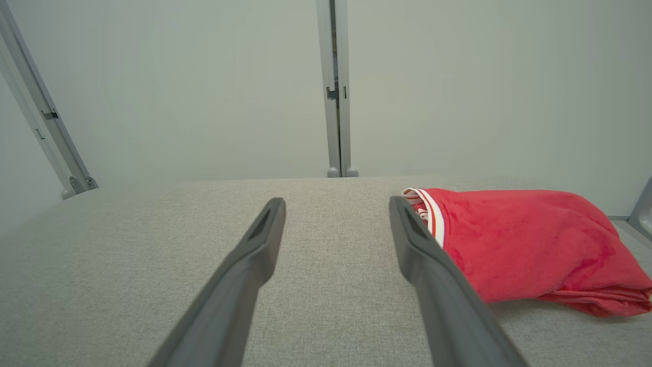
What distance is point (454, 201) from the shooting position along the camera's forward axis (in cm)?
31.1

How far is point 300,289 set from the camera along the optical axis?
0.294m

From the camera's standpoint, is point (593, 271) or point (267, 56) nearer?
point (593, 271)

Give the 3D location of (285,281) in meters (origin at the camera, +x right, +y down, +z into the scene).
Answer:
(-0.047, 0.114, 0.304)

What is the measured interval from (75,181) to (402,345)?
1295 mm

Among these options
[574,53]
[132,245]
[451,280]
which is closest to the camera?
[451,280]

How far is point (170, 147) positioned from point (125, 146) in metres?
0.182

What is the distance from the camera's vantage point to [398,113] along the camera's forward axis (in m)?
0.798

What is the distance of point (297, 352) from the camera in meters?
0.239

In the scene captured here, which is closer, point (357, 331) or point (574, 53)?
point (357, 331)

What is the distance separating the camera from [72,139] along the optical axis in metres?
0.975

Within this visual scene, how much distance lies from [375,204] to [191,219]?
0.305 m

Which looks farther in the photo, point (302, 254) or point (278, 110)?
point (278, 110)

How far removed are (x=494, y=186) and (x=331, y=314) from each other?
0.395m

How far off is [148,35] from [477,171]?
1.110 meters

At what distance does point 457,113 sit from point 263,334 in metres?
0.775

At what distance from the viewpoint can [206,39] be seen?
767mm

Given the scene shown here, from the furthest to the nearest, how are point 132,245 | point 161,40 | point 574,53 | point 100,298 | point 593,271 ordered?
point 161,40 > point 574,53 > point 132,245 > point 100,298 > point 593,271

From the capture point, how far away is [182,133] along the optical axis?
36.13 inches

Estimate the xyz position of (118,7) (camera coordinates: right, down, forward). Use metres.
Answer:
(-0.611, -0.519, 0.743)

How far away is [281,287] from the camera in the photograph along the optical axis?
0.978 feet

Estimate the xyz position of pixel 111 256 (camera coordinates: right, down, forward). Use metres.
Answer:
(-0.306, 0.104, 0.366)

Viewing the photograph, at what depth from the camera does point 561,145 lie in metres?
0.777
